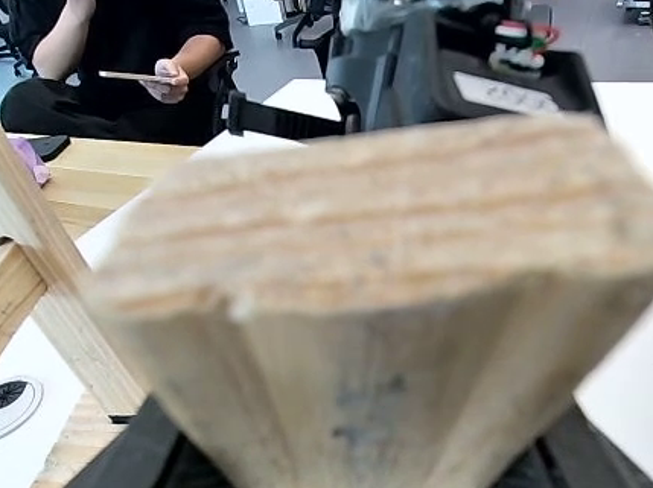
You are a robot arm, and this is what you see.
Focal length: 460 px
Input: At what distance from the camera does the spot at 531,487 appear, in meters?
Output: Close to 0.059 meters.
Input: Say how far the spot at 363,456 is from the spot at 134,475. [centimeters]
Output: My estimate is 3.0 centimeters.
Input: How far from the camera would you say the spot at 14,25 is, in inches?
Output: 47.7 inches.
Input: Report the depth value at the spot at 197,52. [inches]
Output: Around 48.2 inches.
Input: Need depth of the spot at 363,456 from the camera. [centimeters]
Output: Estimated at 6.0 centimeters.
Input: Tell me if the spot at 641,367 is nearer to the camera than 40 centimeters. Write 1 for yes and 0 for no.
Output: 1
